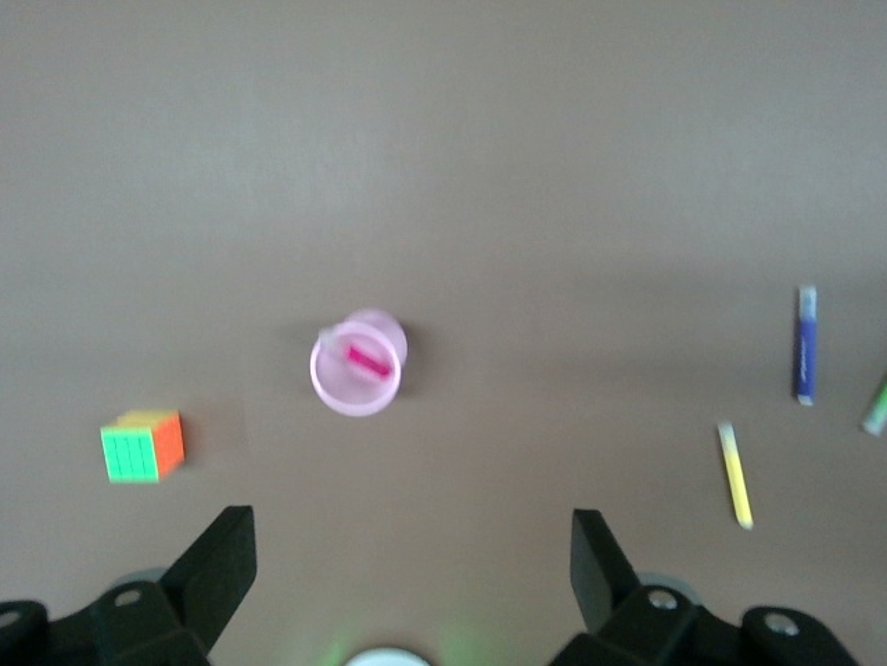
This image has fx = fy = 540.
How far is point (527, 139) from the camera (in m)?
0.566
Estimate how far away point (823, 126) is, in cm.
55.0
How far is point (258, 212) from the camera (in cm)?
59.5
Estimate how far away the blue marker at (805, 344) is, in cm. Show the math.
Real size: about 13.4 cm
Edges: (805, 286), (805, 404)
Apparent size = 404 - 286 = 118 px
Depth = focal length * real size / apparent size = 540 * 13.4 / 118 = 61.3 cm
